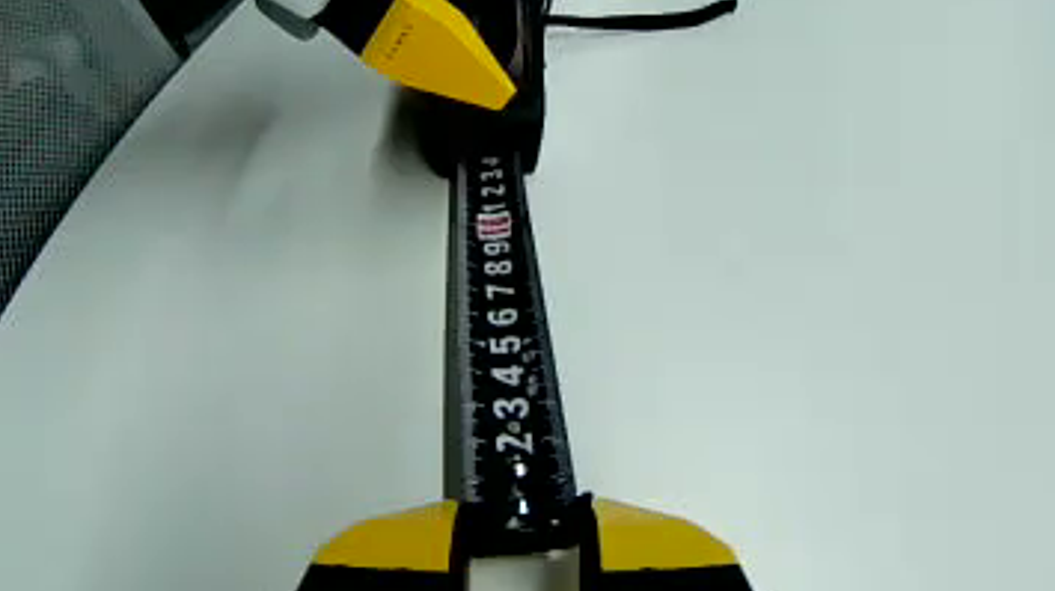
What's the minimum gripper opening that fits around the tape measure at (509, 470) (inches)? -> 1.0
From this vantage point, how far off is the tape measure at (509, 470) (inches)? -> 4.8
